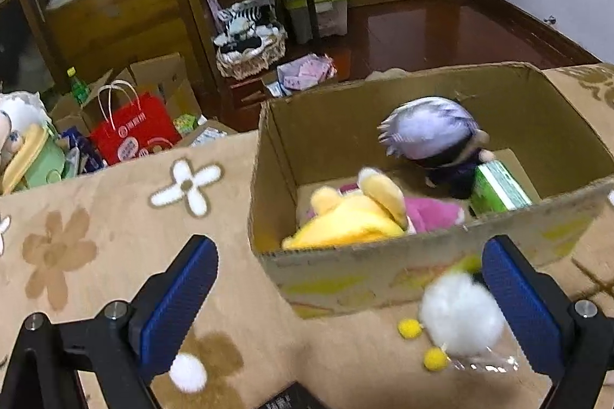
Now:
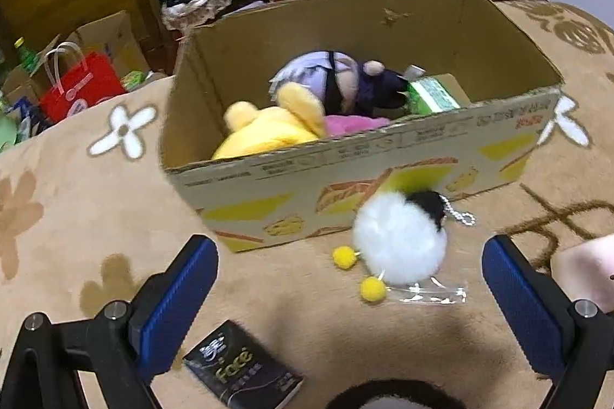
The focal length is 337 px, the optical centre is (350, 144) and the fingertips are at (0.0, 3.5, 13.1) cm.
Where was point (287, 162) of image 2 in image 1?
[375, 251]
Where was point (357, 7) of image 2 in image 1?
[428, 89]
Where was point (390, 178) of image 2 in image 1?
[461, 262]
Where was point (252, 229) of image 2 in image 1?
[326, 300]
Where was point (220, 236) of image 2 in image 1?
[293, 304]
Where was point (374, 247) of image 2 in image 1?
[440, 322]
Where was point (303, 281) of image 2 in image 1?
[368, 348]
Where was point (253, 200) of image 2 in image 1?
[334, 278]
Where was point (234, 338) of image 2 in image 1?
[300, 398]
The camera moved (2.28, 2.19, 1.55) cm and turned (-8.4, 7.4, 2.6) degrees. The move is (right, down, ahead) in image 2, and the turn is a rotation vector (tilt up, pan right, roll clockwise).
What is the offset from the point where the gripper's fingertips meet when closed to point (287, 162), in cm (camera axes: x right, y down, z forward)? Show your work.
Same point in image 1: (375, 251)
Lens distortion: small
With the camera's turn undone = (375, 251) rotated by (8.4, -7.4, -2.6) degrees = (335, 198)
Disparity in x = 335 − 287 = 48 px
Pixels from centre = 335 − 350 = -15 px
Depth = (focal length × move right − pixels from centre × move ahead) / disparity = (337 × 2.28 − (-15) × 1.55) / 48 = (768.36 − (-23.25)) / 48 = 791.61 / 48 = 16.5 cm
Right of the camera = (x − centre x) × depth / focal length = (287 − 350) × 16.5 / 337 = -3.1 cm
Down from the camera = (y − centre y) × depth / focal length = (162 − 144) × 16.5 / 337 = 0.9 cm
Offset = (right, down, depth) − fingertips = (-3.1, 0.9, 16.5) − (0.0, 3.5, 13.1) = (-3.1, -2.6, 3.4) cm
Between the fingers? no
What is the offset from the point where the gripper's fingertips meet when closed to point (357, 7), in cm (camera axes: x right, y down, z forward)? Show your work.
Same point in image 1: (428, 89)
Lens distortion: too large to triangulate
Depth by eye ≈ 25.7 cm
Right of the camera ≈ 0.5 cm
Down from the camera ≈ -11.2 cm
Offset = (right, down, depth) − fingertips = (0.5, -11.2, 25.7) − (0.0, 3.5, 13.1) = (0.5, -14.7, 12.6) cm
Between the fingers? no
